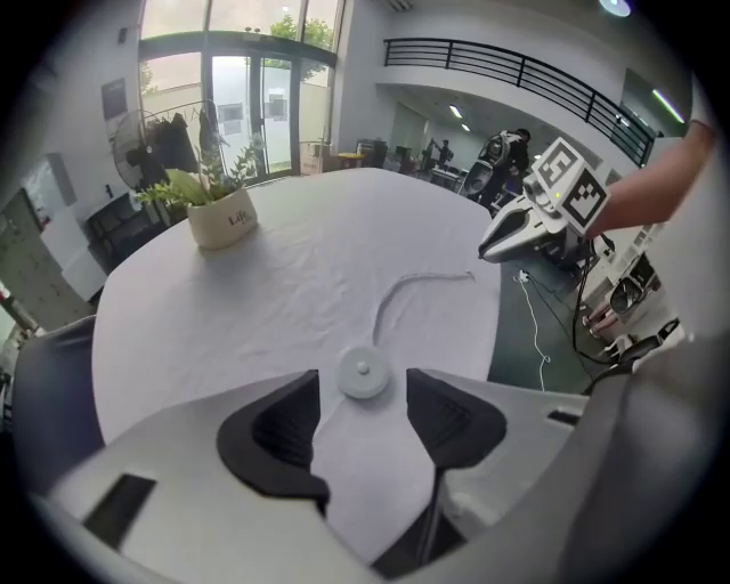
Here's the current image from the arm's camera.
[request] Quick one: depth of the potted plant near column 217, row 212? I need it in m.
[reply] The potted plant near column 217, row 212 sits about 0.220 metres away.
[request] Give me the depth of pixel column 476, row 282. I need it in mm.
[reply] Close to 275 millimetres.
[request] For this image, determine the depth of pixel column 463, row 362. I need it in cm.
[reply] I'd say 17.3 centimetres.
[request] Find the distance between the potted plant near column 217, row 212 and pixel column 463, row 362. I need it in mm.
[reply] 419 millimetres
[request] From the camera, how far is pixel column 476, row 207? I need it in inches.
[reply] Somewhere near 25.4 inches.
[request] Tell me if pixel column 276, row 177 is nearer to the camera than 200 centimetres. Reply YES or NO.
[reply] NO.
